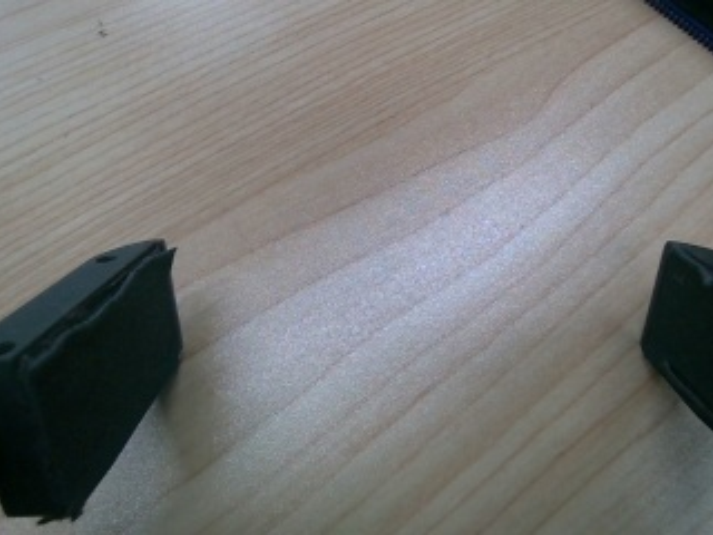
[request] Please determine how far apart the spot at pixel (711, 478) and the spot at pixel (602, 426) are. Measure in inches.
[reply] 0.8
[request] So is the spot at pixel (426, 397) further from the camera than 8.1 in, would you say? Return a boolean.
[reply] false
[request] What distance separates the spot at pixel (504, 101) from the camera, in inches?
[reply] 4.7
[request] Let me know the depth of the spot at pixel (602, 426). Measure in inches.
[reply] 3.5
[request] The spot at pixel (636, 150) is how far from the camera, in inches?
[reply] 4.5
[request] Tell me the distance from the viewpoint to the spot at pixel (70, 27). Measure in inches.
[reply] 5.3
[request] At what distance from the camera does the spot at pixel (531, 34) appear, in inches?
[reply] 5.1
[request] What distance separates the spot at pixel (426, 397) from the spot at pixel (636, 150), in inches?
[reply] 3.1
